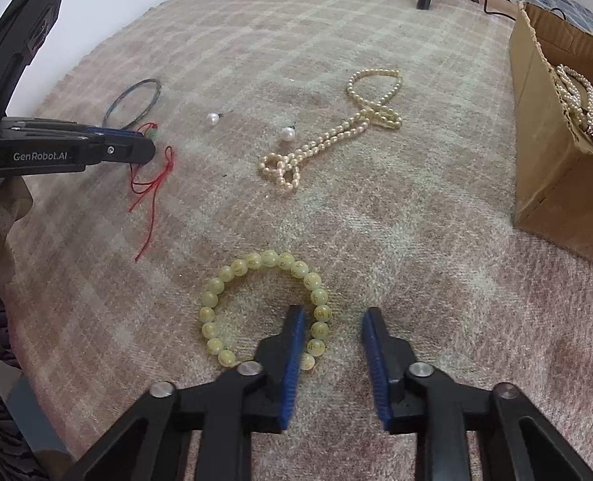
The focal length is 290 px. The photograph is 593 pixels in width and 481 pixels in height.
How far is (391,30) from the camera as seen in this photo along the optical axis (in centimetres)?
21.7

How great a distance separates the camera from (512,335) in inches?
3.96

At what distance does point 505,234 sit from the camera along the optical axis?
4.77 inches

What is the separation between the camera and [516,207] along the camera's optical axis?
12.2 cm

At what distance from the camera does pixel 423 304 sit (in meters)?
0.116

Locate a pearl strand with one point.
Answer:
[578, 98]

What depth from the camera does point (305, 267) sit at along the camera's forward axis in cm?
12.9

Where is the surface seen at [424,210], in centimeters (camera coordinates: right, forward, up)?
(6.3, 13.4, 1.5)

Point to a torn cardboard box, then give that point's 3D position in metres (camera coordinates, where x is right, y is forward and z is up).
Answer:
(564, 192), at (0.113, 0.084, 0.021)

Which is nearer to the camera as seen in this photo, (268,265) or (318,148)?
(268,265)

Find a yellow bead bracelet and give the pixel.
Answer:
(243, 268)

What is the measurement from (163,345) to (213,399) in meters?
0.077

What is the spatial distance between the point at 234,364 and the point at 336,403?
46mm

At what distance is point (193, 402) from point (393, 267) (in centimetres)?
9.8

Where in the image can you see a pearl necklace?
(341, 131)

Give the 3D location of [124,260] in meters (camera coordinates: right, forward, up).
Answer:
(-0.102, 0.151, -0.012)

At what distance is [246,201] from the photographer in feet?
0.497

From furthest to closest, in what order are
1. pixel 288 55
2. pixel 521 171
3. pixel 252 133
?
1. pixel 288 55
2. pixel 252 133
3. pixel 521 171

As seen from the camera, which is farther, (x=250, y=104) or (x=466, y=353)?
(x=250, y=104)

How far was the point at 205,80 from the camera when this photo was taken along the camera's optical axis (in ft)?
0.696

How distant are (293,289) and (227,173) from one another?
0.078 metres
